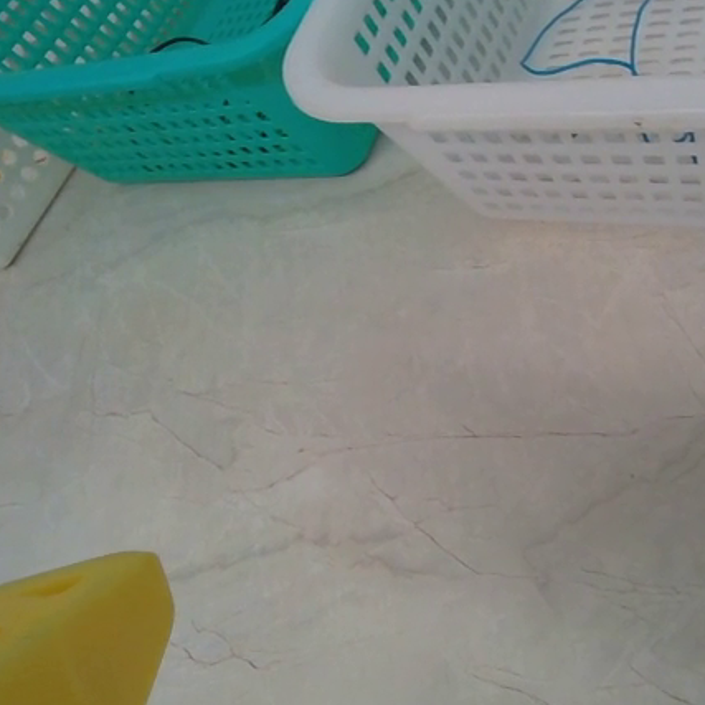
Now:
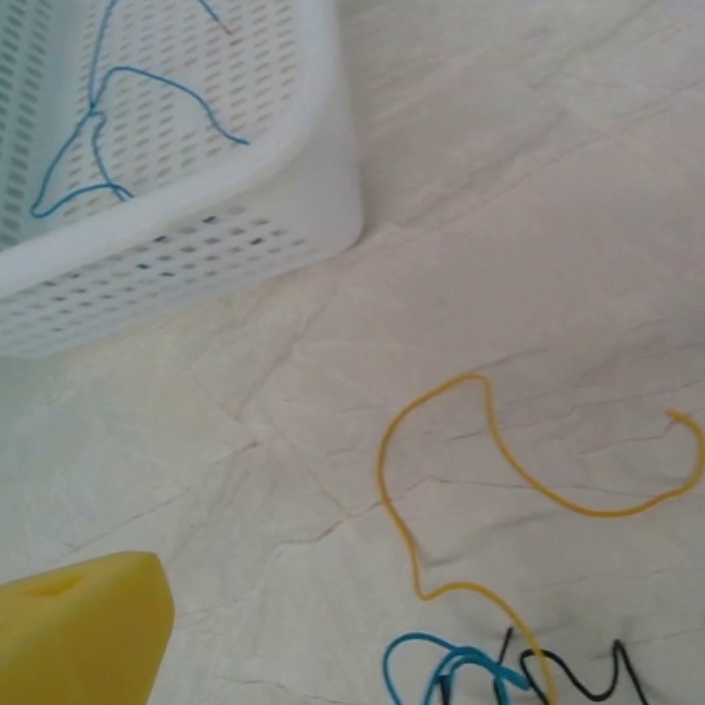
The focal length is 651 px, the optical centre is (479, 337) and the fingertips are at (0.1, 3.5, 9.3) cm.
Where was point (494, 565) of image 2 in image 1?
out of view
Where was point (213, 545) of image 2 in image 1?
[657, 510]
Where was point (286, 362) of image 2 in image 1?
out of view
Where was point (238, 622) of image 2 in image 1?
[674, 617]
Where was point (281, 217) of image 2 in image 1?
out of view
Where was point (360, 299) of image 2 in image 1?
out of view
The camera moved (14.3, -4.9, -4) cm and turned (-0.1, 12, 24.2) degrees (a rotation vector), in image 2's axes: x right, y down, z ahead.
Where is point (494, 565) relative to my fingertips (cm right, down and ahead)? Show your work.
Same point in image 1: out of view, so can't triangulate
Depth by eye ≈ 23.1 cm
Right of the camera = (x - centre x) × depth / focal length = (494 - 479) × 23.1 / 651 = 0.5 cm
Down from the camera = (y - centre y) × depth / focal length = (565 - 337) × 23.1 / 651 = 8.1 cm
Offset = (right, down, depth) - fingertips = (0.5, 8.1, 23.1) - (0.1, 3.5, 9.3) = (0.4, 4.6, 13.8) cm
Between the fingers? no
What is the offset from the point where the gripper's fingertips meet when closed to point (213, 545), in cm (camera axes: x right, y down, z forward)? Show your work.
Same point in image 1: (657, 510)
Lens distortion: small
Corrected for the turn = (657, 510) rotated by (0.1, -12, -24.2) degrees = (572, 445)
Shift in x = 572 - 213 = 359 px
Pixels from centre = 572 - 479 = 93 px
Depth = (focal length × move right - pixels from centre × move ahead) / shift = (651 × 14.3 - 93 × (-4)) / 359 = (9309.3 - (-372)) / 359 = 9681.3 / 359 = 27.0 cm
Right of the camera = (x - centre x) × depth / focal length = (213 - 479) × 27.0 / 651 = -11.0 cm
Down from the camera = (y - centre y) × depth / focal length = (545 - 337) × 27.0 / 651 = 8.6 cm
Offset = (right, down, depth) - fingertips = (-11.0, 8.6, 27.0) - (0.1, 3.5, 9.3) = (-11.1, 5.1, 17.7) cm
Between the fingers? no
